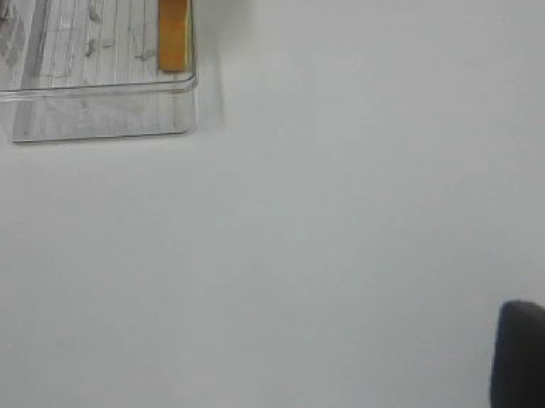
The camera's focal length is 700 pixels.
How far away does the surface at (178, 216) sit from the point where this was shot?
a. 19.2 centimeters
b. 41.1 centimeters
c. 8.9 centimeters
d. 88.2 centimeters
b.
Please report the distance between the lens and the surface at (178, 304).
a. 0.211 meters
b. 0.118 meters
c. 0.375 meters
c.
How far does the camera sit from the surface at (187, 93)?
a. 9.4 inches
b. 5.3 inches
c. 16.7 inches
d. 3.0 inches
c.
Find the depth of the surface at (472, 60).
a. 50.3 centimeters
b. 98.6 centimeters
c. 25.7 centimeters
a.
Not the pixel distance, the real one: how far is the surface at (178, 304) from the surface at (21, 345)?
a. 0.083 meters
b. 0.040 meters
a.
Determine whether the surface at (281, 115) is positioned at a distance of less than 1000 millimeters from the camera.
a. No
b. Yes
b.
